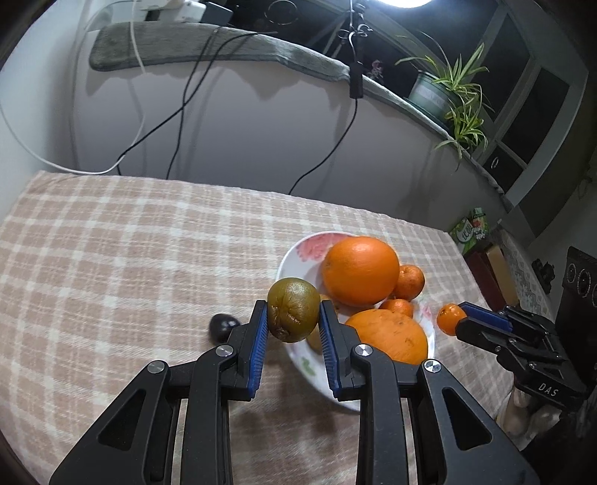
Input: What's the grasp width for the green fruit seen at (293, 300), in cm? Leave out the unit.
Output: 2.6
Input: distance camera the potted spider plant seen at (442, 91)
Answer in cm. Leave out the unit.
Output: 37.4
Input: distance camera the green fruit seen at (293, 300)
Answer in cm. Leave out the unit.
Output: 11.0
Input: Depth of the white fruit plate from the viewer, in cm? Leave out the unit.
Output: 20.7
